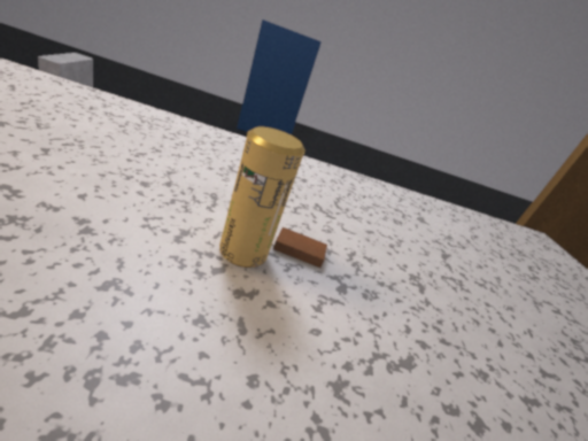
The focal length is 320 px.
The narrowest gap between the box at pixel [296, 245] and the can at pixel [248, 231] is 12 millimeters.
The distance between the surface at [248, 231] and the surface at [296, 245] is 84 millimeters.
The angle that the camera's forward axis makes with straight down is 61°.
